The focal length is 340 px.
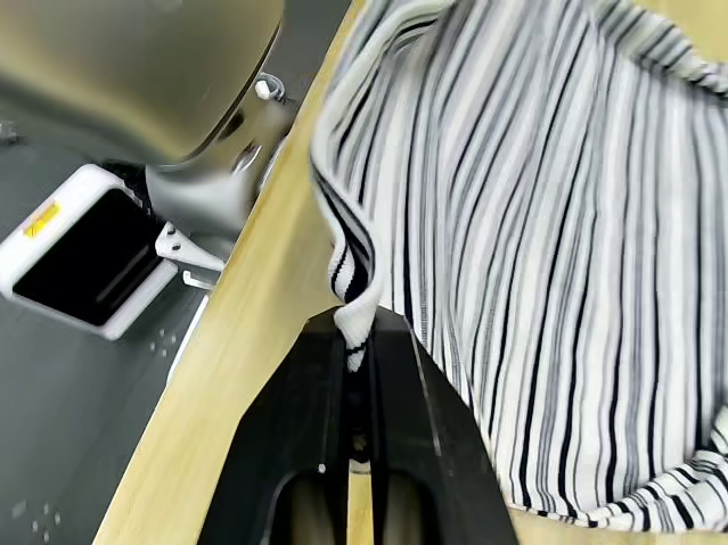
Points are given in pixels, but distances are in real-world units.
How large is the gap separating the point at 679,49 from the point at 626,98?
5.0 cm

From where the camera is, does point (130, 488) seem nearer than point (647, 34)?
Yes

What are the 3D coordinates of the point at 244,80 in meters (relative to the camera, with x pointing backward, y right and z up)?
(-0.184, -0.061, 0.098)

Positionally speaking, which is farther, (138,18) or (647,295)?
(647,295)

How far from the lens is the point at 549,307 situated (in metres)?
0.17

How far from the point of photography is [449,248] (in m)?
0.17

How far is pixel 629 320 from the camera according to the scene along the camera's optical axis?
0.16 meters

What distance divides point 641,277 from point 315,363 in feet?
0.59

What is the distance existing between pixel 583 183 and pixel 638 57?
0.351ft

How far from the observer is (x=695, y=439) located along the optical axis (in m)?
0.14

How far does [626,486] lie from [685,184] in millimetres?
161

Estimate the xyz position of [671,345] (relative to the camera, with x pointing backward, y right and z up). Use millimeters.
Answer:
(-156, 141, -34)

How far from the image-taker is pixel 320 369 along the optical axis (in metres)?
0.07

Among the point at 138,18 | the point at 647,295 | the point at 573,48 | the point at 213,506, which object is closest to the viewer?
the point at 213,506

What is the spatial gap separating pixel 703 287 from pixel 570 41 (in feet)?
0.53

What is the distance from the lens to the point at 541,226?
0.596 feet

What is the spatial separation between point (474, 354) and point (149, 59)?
0.600ft

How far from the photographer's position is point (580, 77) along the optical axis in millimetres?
213

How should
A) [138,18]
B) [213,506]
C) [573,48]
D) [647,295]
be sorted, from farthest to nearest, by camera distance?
[573,48], [647,295], [138,18], [213,506]

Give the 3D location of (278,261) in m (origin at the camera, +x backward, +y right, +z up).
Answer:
(-0.203, -0.050, 0.006)

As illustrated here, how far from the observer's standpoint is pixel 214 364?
180 millimetres

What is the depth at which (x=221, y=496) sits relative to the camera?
4.9 centimetres

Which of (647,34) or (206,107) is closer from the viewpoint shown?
(206,107)
